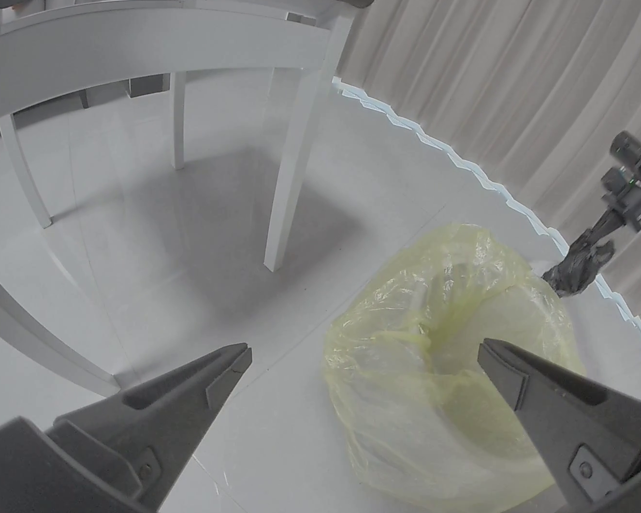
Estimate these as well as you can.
Input: I want to know how far the spot at (335,126) is from the camera. Use centimeters. Answer in JSON.
Output: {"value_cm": 97.1}
Input: Which sits closer to the camera, the spot at (343,134) or the spot at (541,292), in this frame? Answer in JSON.
Output: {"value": "spot at (541,292)"}
Input: Depth to the spot at (557,214), please. Use centimeters. Answer in JSON.
Output: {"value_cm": 89.7}
Input: Depth of the spot at (357,128) minus depth of the spot at (314,261), in centimeters? Answer in JSON.
Output: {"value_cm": 51.0}
Input: Along the viewing direction, how far away is the spot at (372,87), in centimeters? Answer in JSON.
Output: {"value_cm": 128.0}
